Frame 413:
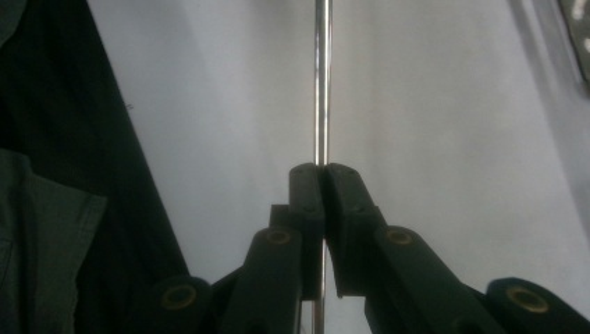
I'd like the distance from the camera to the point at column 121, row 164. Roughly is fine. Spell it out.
twenty-two centimetres
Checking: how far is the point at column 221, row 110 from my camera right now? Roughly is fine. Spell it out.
sixteen centimetres
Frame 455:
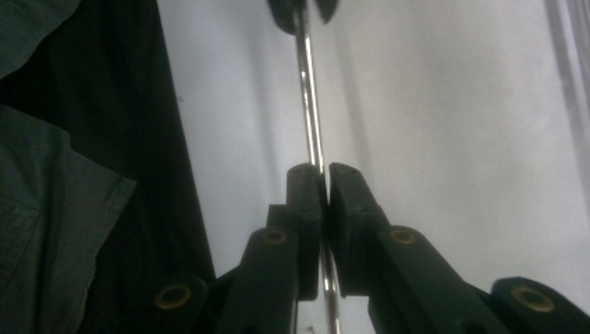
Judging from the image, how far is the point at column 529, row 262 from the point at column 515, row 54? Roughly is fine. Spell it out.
twelve centimetres
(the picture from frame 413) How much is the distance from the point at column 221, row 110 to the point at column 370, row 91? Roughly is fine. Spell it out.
eight centimetres
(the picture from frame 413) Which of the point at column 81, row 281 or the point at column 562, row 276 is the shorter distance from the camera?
the point at column 562, row 276
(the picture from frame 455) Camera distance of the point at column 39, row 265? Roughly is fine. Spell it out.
twenty-two centimetres
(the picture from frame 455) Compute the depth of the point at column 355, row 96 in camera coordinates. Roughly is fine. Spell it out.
seventeen centimetres
